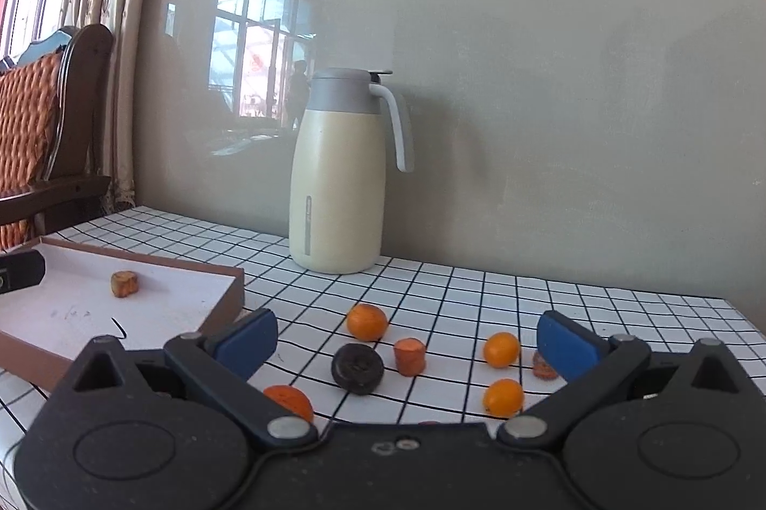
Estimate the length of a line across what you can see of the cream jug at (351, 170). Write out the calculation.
Physical span ~ 26.7 cm
Opposite edges: (344, 273), (359, 70)
Apparent span = sqrt((359 - 344)**2 + (273 - 70)**2) = 204 px
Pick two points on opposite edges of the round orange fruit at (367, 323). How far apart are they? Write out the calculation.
Physical span ~ 4.1 cm
Opposite edges: (347, 315), (386, 330)
Apparent span = sqrt((386 - 347)**2 + (330 - 315)**2) = 42 px
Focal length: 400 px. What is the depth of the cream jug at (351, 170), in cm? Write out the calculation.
Depth = focal length * physical span / apparent span = 400 * 26.7 / 204 = 52.4 cm
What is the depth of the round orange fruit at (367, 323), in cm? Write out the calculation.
Depth = focal length * physical span / apparent span = 400 * 4.1 / 42 = 39.0 cm
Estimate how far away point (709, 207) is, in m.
0.515
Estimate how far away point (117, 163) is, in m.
0.712
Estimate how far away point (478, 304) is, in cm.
48.8
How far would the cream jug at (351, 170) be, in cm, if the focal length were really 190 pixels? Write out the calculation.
Depth = focal length * physical span / apparent span = 190 * 26.7 / 204 = 24.9 cm
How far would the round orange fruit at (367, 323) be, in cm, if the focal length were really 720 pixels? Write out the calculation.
Depth = focal length * physical span / apparent span = 720 * 4.1 / 42 = 70.3 cm
